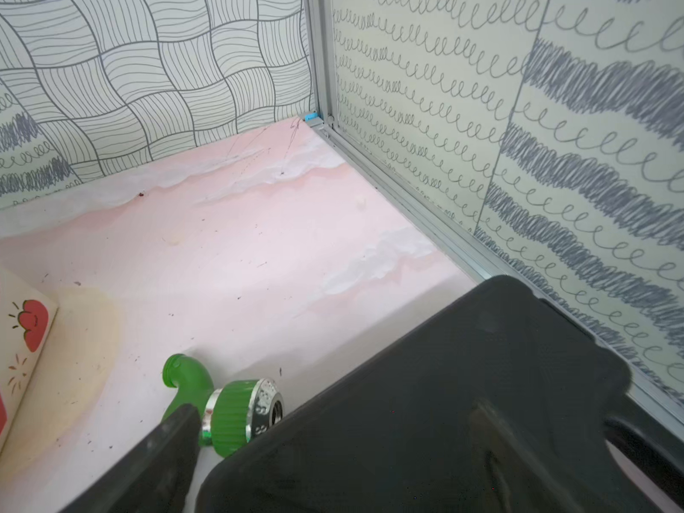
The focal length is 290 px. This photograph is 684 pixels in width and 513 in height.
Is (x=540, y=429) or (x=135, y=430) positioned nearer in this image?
(x=540, y=429)

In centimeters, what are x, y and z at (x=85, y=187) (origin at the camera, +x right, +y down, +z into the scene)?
(-34.1, -8.6, 36.4)

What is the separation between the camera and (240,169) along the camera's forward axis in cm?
37.1

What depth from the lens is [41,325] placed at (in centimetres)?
21.8

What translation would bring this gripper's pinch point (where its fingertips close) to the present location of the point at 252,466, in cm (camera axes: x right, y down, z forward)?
(-3.1, 2.6, 1.4)

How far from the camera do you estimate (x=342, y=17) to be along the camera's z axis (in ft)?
1.296

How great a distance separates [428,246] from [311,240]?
0.110 meters

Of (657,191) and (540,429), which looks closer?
(540,429)

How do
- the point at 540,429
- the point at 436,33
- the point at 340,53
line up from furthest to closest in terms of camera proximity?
the point at 340,53 > the point at 436,33 > the point at 540,429

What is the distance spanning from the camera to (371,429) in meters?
0.115

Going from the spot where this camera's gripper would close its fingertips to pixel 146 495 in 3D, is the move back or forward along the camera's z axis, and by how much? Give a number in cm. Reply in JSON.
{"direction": "back", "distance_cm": 2.7}

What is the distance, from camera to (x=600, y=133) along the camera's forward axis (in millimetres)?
193

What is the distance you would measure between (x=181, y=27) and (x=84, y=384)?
0.397 m

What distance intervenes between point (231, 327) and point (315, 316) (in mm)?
67

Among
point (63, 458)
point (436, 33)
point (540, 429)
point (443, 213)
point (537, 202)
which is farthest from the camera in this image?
point (443, 213)

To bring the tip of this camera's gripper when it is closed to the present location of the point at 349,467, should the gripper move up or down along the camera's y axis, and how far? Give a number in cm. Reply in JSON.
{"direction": "down", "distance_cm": 2.4}

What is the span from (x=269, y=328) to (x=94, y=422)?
4.86 inches

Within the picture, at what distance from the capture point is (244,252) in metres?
0.273

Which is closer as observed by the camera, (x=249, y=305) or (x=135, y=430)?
(x=135, y=430)

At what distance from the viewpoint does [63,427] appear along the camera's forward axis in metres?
0.182

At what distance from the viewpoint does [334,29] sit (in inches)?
16.65

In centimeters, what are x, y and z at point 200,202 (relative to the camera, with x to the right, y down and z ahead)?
(-16.6, -5.9, 32.9)

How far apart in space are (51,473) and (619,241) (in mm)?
393

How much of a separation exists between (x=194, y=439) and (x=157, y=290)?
0.649 ft

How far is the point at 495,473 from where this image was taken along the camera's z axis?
85 millimetres

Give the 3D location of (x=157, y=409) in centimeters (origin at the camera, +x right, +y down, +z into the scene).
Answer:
(-12.3, 9.4, 18.6)

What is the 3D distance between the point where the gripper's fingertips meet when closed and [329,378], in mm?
102
